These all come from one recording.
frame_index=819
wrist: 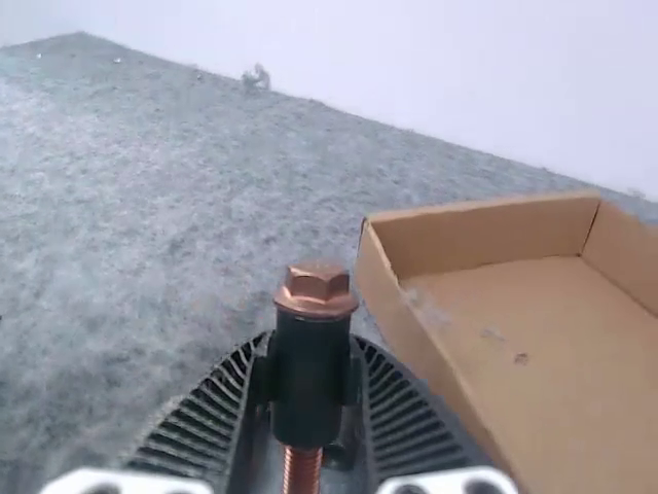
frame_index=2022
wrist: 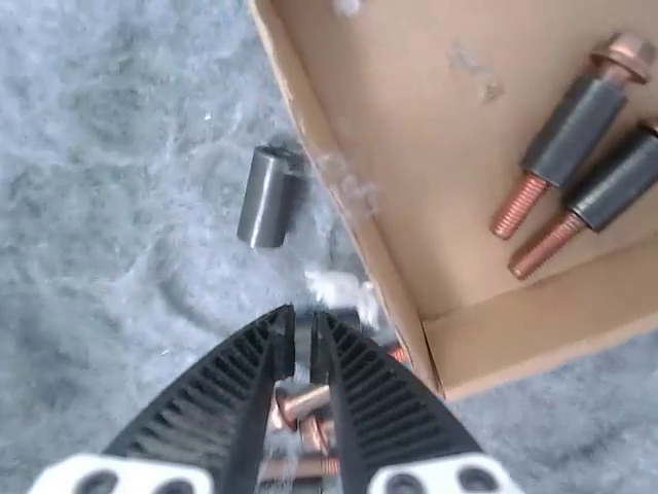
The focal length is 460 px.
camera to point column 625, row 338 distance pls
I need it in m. about 0.151 meters
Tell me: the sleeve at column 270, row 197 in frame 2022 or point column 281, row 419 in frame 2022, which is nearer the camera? the sleeve at column 270, row 197 in frame 2022
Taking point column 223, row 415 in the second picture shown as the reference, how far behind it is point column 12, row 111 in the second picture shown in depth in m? about 0.076 meters
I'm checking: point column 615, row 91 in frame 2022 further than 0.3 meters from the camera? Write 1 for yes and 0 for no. 0
